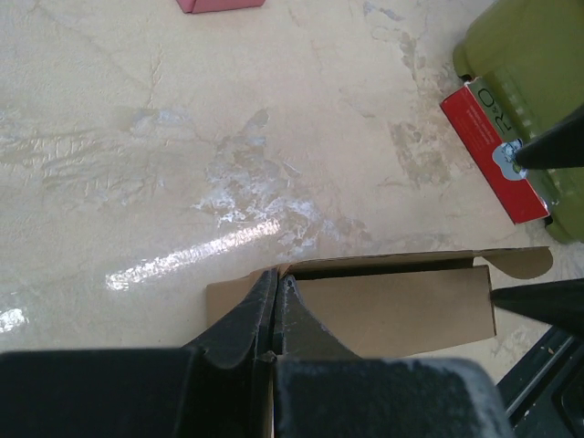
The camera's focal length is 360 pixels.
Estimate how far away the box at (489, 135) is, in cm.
43.8
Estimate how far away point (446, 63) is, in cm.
48.7
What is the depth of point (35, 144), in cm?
23.4
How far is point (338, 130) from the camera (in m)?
0.36
